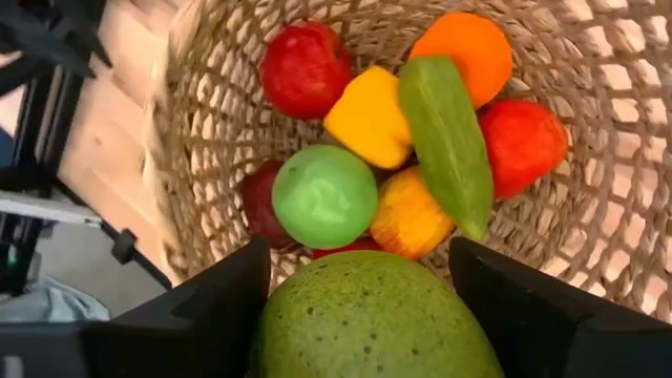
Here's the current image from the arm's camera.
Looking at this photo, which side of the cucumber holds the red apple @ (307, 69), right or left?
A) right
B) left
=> B)
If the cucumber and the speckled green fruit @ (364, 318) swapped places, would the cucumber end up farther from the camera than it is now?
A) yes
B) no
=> B)
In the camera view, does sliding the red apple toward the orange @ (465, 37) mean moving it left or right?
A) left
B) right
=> B)
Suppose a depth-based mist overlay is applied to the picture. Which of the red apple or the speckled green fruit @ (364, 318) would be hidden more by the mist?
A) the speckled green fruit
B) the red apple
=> B)
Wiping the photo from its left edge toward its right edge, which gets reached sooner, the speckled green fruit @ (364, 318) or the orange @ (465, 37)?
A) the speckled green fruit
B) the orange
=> A)
